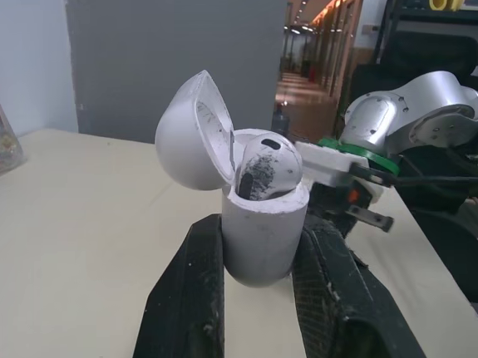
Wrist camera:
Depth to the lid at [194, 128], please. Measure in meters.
0.070 m

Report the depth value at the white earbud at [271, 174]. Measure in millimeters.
73 mm

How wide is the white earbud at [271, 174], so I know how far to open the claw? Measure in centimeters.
1.4 cm

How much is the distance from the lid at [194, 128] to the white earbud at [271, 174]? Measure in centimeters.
2.0 cm

